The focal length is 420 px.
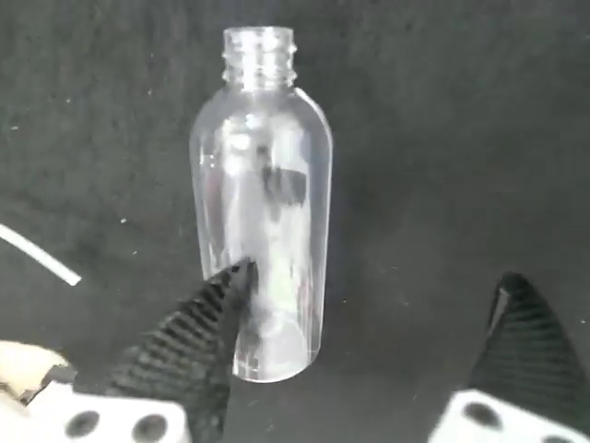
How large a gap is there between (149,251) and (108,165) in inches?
1.47

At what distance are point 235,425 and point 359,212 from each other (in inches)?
5.25

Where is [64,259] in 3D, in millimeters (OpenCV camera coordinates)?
(-92, 17, 172)

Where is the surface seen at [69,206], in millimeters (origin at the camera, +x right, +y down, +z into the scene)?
(-84, -4, 160)

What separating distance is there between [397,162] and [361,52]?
38mm

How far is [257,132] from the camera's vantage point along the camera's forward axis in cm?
10.3

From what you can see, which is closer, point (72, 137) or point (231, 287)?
point (231, 287)

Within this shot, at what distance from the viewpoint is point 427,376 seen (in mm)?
188

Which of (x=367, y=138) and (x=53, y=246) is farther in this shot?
(x=53, y=246)

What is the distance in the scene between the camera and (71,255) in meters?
0.171

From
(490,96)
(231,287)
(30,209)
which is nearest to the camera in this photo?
(231,287)

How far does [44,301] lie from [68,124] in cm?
8.4

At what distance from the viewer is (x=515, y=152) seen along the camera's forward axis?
0.454ft

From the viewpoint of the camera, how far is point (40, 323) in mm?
188

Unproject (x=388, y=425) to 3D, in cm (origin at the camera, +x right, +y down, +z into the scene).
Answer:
(4.8, 10.1, 20.5)

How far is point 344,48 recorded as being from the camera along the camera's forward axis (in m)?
0.127

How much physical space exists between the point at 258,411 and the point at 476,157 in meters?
0.154

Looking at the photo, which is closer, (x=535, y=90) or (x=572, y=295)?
(x=535, y=90)

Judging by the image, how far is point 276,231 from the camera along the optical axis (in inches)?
4.42

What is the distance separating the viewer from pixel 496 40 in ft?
0.405

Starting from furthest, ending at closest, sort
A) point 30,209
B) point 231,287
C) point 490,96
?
1. point 30,209
2. point 490,96
3. point 231,287

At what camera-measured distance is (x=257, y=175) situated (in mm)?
107

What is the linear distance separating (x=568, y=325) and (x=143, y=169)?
6.99 inches
